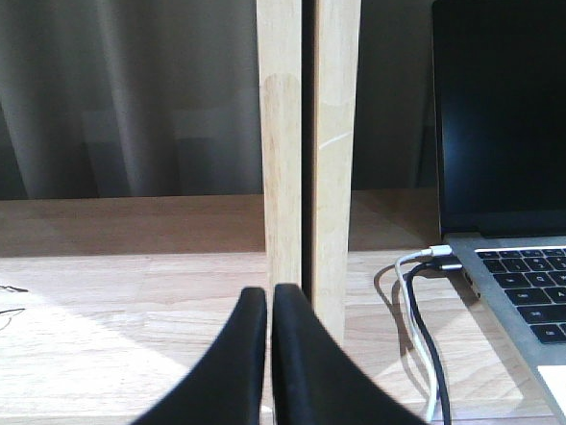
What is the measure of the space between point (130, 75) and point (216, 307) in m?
0.334

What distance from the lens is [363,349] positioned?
34.0 centimetres

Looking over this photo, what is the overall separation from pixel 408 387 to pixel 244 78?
1.347 feet

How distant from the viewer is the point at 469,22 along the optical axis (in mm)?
441

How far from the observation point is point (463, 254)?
1.361 feet

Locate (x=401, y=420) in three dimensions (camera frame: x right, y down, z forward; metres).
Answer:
(0.016, 0.028, 0.065)

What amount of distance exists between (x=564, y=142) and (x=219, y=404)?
46.8cm

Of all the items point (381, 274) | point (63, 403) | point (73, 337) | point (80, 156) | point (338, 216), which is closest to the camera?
point (338, 216)

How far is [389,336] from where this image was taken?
350 millimetres

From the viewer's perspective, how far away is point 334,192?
233 mm

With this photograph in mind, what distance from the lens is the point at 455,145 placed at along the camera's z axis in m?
0.443

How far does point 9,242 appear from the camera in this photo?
47.3 centimetres

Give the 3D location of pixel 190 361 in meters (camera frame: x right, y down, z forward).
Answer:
(-0.063, 0.102, 0.328)

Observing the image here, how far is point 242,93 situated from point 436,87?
246mm

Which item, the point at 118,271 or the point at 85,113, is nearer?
the point at 118,271

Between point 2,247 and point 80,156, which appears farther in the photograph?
point 80,156

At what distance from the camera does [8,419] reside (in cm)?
29.1

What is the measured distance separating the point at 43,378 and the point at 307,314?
28.6cm

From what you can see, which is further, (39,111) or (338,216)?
(39,111)

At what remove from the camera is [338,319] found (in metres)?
0.271

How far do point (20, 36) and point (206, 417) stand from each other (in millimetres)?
600

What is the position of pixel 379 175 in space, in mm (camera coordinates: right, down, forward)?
(128, -49, 636)

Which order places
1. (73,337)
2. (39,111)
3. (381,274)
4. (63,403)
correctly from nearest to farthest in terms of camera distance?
1. (63,403)
2. (73,337)
3. (381,274)
4. (39,111)
